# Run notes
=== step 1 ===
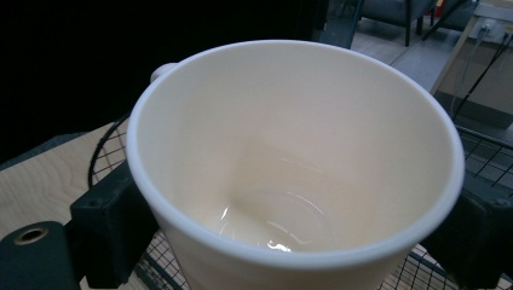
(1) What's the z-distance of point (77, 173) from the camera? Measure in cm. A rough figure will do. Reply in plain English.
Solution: Its depth is about 36 centimeters.
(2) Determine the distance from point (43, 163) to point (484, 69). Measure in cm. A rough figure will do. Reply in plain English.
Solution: I get 160 centimeters.
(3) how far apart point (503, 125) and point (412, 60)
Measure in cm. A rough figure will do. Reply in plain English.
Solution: The distance is about 93 centimeters.
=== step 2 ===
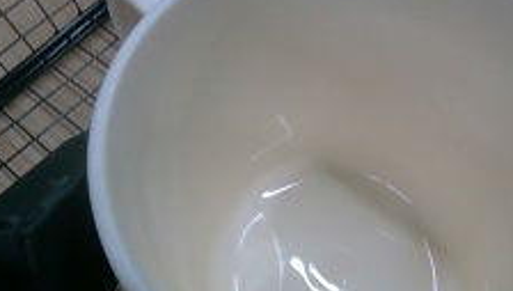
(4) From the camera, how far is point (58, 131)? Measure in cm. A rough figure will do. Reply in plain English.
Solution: 20 centimeters or so.
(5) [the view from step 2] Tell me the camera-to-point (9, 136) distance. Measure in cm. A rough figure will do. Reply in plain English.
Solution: Roughly 20 centimeters.
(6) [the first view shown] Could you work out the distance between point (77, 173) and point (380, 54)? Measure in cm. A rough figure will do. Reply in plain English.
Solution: It's about 233 centimeters.
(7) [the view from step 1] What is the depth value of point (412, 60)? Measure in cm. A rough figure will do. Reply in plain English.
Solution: Roughly 208 centimeters.
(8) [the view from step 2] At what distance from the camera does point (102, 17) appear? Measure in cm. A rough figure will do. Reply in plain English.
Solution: Maybe 22 centimeters.
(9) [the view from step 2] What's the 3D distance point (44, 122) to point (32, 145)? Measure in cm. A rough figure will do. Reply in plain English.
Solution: approx 1 centimeter
